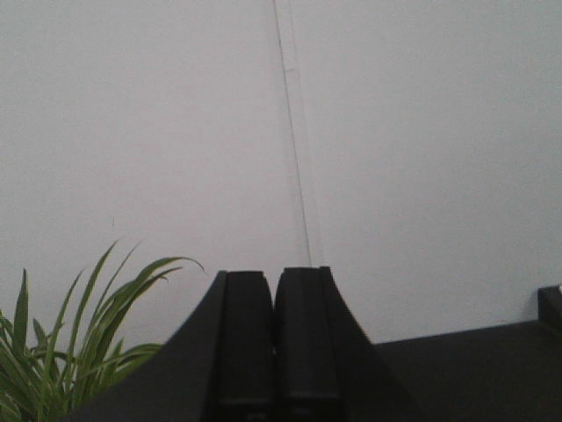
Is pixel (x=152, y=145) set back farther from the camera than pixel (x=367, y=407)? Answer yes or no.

yes

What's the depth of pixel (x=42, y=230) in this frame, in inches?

32.3 inches

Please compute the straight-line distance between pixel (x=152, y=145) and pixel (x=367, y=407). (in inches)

31.0 inches

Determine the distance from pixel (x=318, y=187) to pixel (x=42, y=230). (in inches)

20.7 inches

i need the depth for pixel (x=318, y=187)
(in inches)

32.8 inches

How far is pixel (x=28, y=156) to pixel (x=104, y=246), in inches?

8.5 inches

